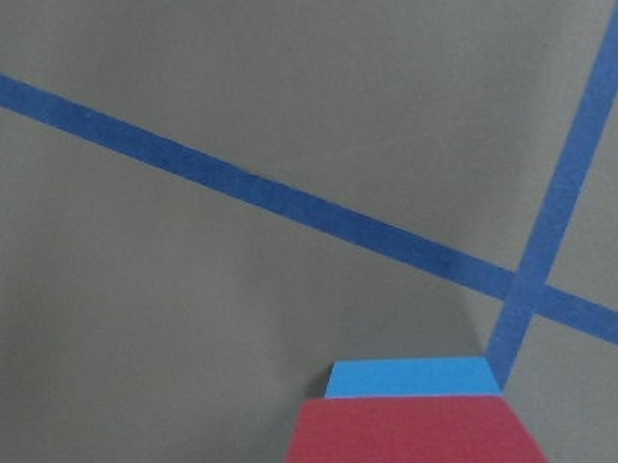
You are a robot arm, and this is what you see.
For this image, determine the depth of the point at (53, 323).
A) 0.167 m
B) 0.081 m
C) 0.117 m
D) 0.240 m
D) 0.240 m
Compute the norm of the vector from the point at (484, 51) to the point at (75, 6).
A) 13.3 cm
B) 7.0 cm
A) 13.3 cm
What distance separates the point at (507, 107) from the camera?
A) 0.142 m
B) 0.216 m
B) 0.216 m
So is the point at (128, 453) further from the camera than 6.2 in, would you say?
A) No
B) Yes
B) Yes
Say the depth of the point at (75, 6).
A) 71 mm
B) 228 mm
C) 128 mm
B) 228 mm
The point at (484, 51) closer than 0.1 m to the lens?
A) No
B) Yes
A) No
